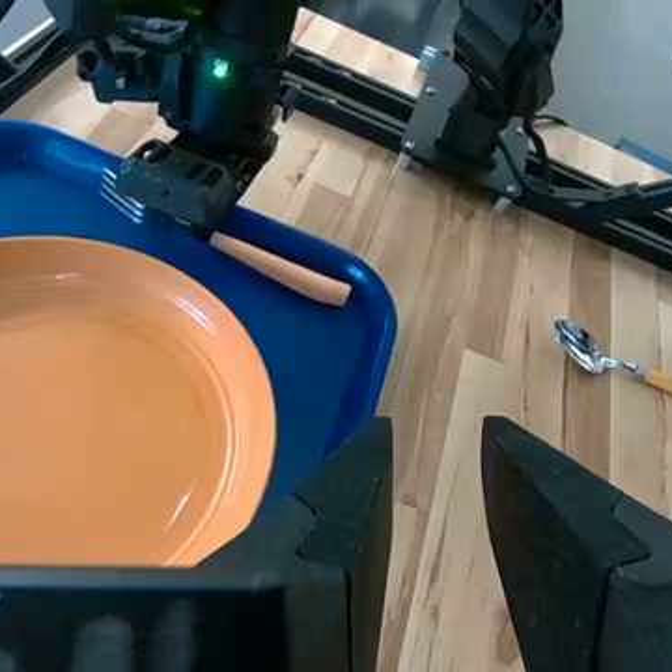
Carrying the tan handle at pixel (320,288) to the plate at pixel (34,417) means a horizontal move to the left in the frame.
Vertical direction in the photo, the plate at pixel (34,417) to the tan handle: up.
